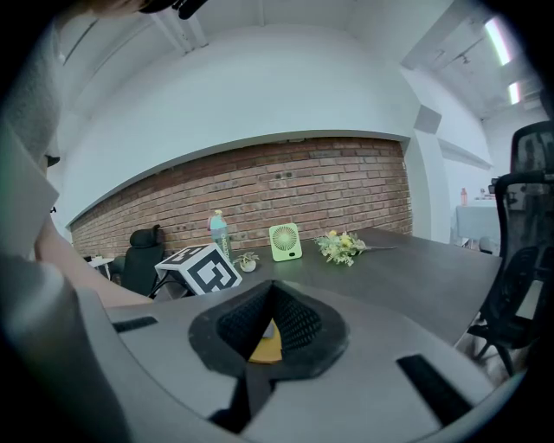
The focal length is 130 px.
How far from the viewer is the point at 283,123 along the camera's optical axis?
0.674 meters

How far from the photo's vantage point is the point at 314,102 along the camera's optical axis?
66.0 cm

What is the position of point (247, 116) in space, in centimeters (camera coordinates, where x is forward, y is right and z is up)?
(66.7, -18.1, 62.5)

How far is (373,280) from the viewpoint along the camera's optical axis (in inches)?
11.80

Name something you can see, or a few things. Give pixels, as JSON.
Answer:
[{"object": "calculator", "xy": [267, 347]}]

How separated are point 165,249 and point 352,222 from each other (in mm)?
1450

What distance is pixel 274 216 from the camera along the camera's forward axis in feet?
2.770

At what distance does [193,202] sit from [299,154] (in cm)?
80.8

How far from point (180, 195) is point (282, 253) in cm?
84.6

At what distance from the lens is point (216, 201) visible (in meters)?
0.837

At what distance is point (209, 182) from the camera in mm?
828

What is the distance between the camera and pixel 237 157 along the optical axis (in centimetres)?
81.8

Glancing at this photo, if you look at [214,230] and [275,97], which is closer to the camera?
[214,230]

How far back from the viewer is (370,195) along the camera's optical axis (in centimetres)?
83.6

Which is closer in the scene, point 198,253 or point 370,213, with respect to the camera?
point 198,253

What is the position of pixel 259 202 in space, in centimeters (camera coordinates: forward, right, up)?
(83.9, -11.4, 10.3)

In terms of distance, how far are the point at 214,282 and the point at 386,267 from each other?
48.0cm

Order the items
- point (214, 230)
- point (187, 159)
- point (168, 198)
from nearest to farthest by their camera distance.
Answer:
point (214, 230) → point (187, 159) → point (168, 198)
